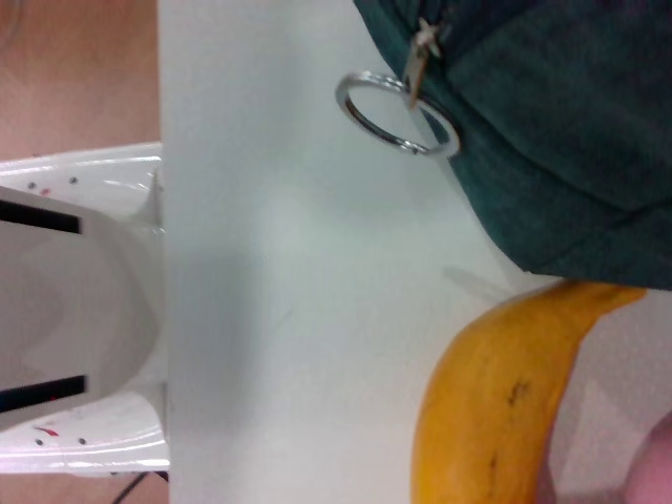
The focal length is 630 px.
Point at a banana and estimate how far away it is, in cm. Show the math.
Position in the image: (496, 389)
Edge pixels: (445, 352), (556, 411)
Apparent span = sqrt((556 - 445)^2 + (411 - 352)^2) = 126 px
Physical span ≈ 3.8 cm
Distance from the camera = focal length * physical span / apparent span = 630 * 3.8 / 126 = 19.0 cm
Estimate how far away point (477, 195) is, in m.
0.181
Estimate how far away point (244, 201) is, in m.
0.231
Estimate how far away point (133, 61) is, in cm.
102.0
